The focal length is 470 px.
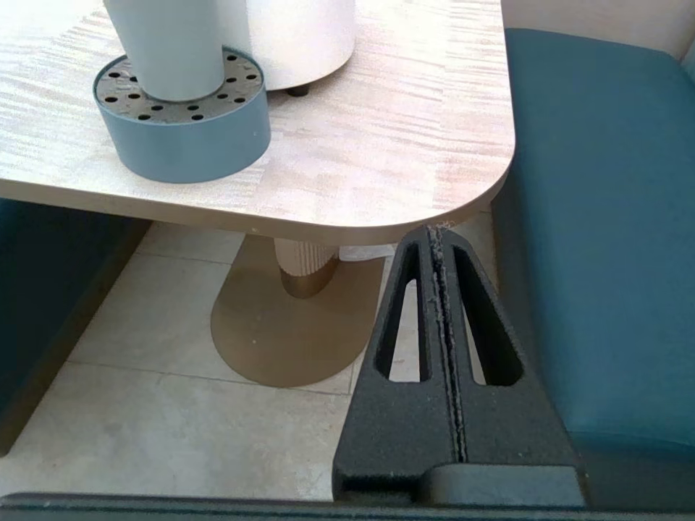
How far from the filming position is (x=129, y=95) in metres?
0.343

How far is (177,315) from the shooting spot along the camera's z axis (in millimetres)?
1156

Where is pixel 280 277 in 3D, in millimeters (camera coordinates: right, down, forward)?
(-176, 45, 1240)

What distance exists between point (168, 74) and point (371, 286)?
0.934 m

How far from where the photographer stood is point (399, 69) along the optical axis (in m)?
0.474

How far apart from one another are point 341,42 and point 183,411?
838 millimetres

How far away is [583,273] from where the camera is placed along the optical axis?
67.4 cm

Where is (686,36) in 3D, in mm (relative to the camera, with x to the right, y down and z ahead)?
(948, -629, 1212)

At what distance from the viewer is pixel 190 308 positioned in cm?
117.2

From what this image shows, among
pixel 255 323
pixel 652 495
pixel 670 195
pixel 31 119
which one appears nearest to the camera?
pixel 31 119

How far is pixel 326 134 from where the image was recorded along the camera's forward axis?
0.398 meters

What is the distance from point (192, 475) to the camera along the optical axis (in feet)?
3.005

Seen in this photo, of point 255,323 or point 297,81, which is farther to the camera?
point 255,323

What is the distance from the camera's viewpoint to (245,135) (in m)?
0.353

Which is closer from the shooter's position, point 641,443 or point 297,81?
point 297,81

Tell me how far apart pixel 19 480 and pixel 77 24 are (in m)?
0.851

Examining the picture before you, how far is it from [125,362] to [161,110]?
895 millimetres

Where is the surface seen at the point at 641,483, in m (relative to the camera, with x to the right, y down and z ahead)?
(0.402, 0.307, 0.597)

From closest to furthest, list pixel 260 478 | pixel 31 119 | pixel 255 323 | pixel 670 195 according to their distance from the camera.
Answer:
1. pixel 31 119
2. pixel 670 195
3. pixel 260 478
4. pixel 255 323

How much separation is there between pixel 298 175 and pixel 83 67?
250 mm

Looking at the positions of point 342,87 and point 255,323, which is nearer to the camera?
point 342,87

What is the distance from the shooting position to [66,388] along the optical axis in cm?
104.2

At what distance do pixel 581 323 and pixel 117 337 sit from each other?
3.270 feet
